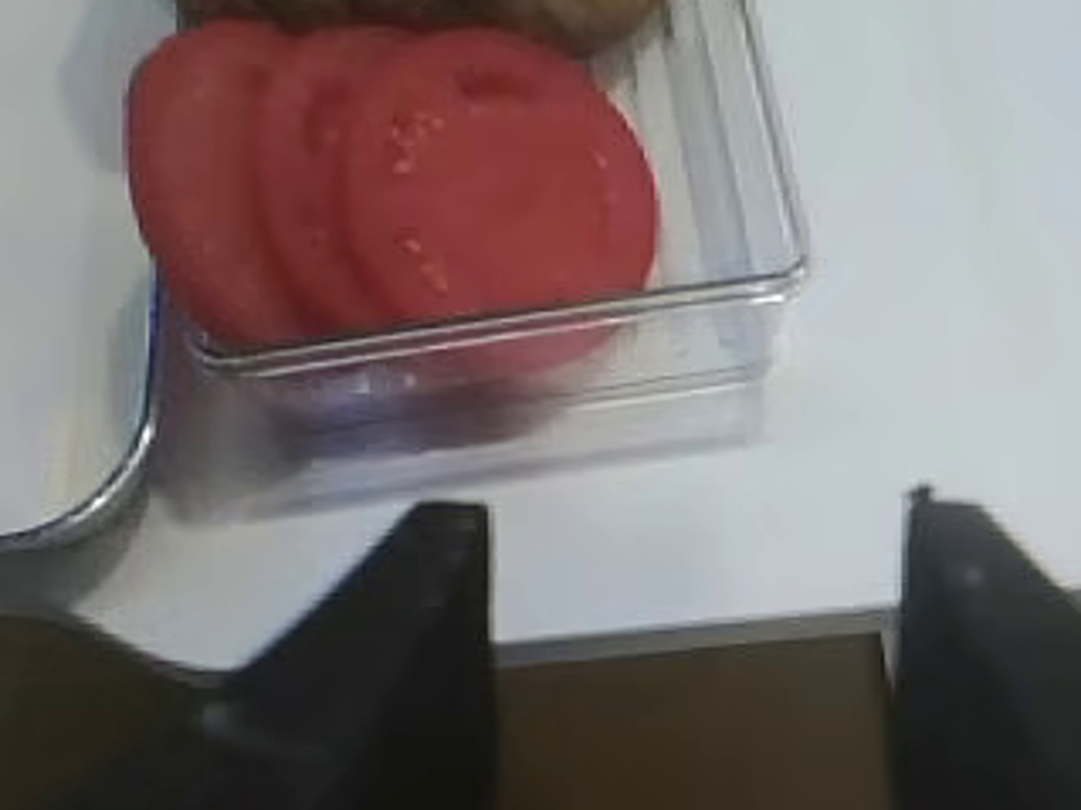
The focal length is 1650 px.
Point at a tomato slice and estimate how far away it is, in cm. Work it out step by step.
Position in the image: (198, 89)
Endpoints: (205, 29), (224, 341)
Apparent size = √((224 - 205)² + (341 - 29)²) = 313 px
Physical size ≈ 6.9 cm
Depth = focal length × physical size / apparent size = 1650 × 6.9 / 313 = 36.4 cm
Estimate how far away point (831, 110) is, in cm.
43.2
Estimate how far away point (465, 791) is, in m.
0.111
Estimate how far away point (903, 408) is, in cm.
39.1
